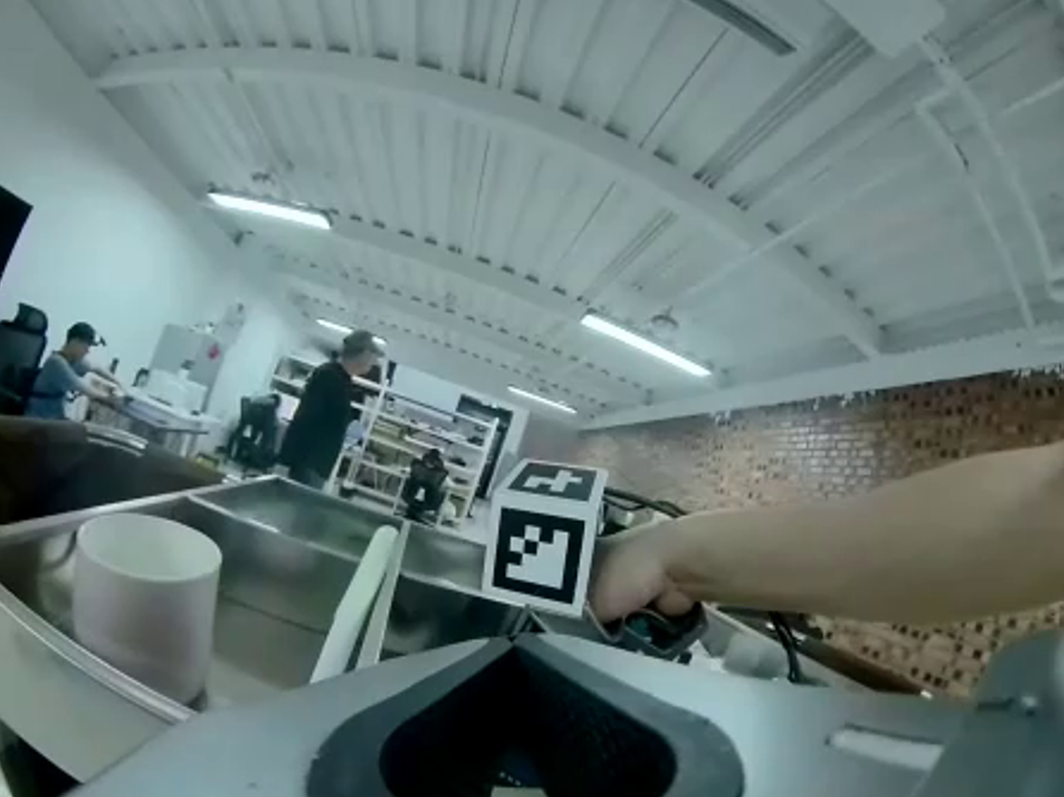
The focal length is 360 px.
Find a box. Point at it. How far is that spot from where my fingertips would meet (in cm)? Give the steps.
Where the fingertips would meet: at (518, 606), depth ≈ 11.0 cm
Box: at (547, 509), depth ≈ 21.2 cm
Ahead = object depth - fingertip depth = 21.2 - 11.0 = 10.2 cm
Right of the fingertips ≈ 2.4 cm
Down from the fingertips ≈ -1.2 cm
Straight-line distance = √(ahead² + right² + down²) = √(10.2² + 2.4² + (-1.2)²) = 10.5 cm
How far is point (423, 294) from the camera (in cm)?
392.9
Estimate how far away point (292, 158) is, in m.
2.135
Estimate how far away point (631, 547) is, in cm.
21.8
